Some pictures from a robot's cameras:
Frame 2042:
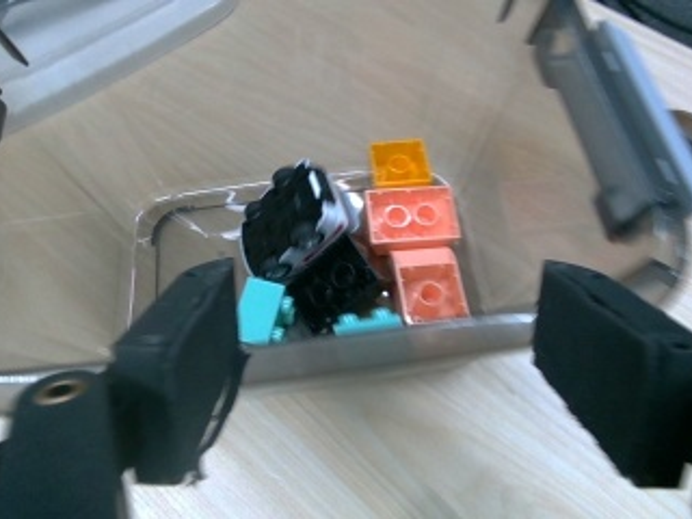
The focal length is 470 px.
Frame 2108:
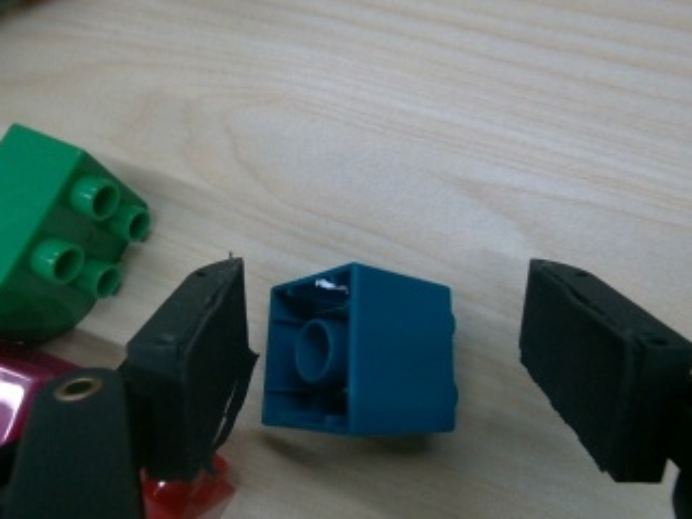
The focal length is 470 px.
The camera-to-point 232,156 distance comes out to 13.5 centimetres.
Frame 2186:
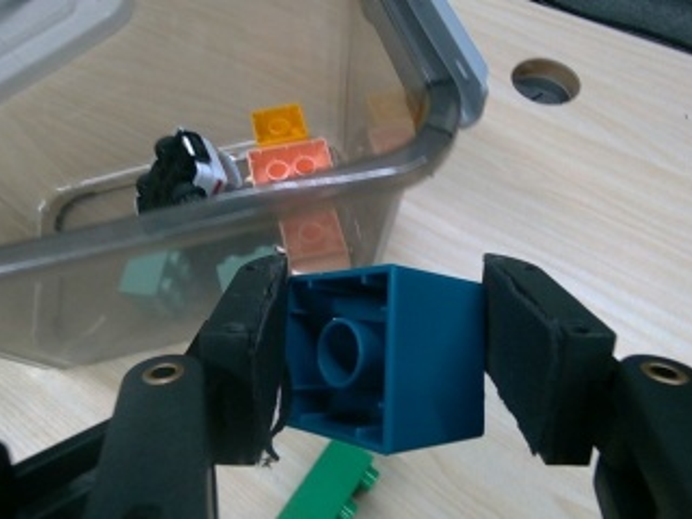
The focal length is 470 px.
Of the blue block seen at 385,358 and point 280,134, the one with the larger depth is point 280,134.
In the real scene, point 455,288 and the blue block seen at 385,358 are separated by 2.1 centimetres, point to point.
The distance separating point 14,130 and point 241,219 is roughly 20.6 centimetres.
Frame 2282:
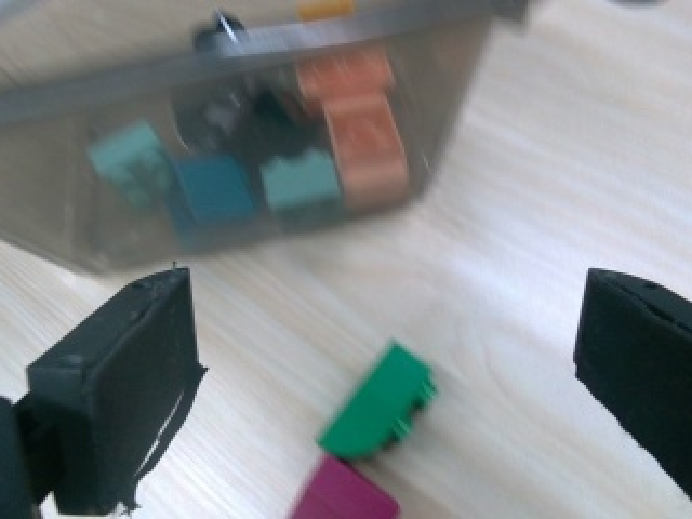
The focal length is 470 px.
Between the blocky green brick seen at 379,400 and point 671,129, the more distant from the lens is point 671,129.
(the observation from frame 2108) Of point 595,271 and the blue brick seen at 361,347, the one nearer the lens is the blue brick seen at 361,347.
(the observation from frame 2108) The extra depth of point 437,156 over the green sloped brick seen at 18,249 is 3.5 centimetres.
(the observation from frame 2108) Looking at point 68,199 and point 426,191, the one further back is point 426,191.
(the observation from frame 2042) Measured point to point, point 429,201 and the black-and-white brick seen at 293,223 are 8.0 centimetres apart.
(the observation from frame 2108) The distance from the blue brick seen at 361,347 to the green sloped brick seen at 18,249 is 7.4 centimetres.
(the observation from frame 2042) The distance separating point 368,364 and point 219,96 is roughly 26.6 centimetres.
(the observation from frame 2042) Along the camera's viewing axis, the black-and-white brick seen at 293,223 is 23.1 centimetres out.
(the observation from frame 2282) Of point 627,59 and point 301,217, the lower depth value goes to point 301,217.
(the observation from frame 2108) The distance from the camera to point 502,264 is 12.1 centimetres.
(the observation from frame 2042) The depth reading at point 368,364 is 12.0 centimetres.
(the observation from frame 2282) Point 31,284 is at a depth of 23.6 centimetres.
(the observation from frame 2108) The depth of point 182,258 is 12.7 centimetres.
